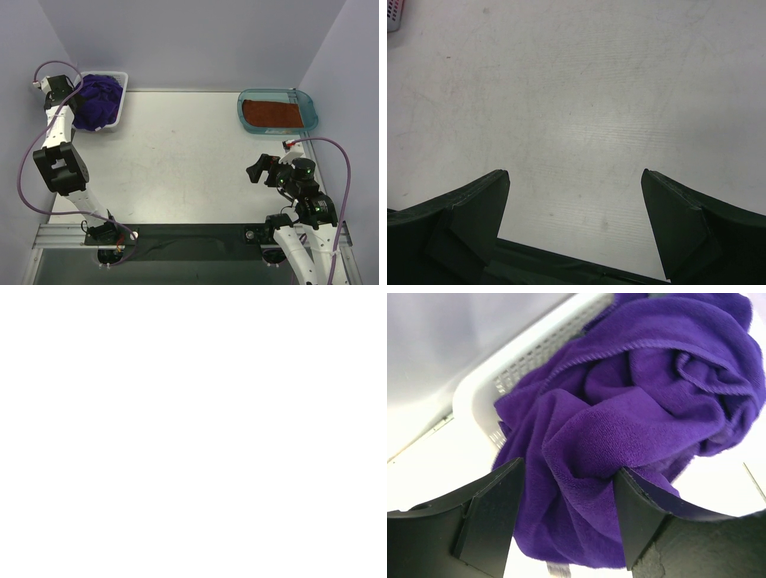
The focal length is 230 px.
- The basket located at x=529, y=352 closer than 46 cm to the lens?
- yes
- What's the distance from my viewpoint to the surface at x=476, y=370?
- ~20.4 cm
- camera to the surface at x=457, y=319 distance pls
- ~17.4 cm
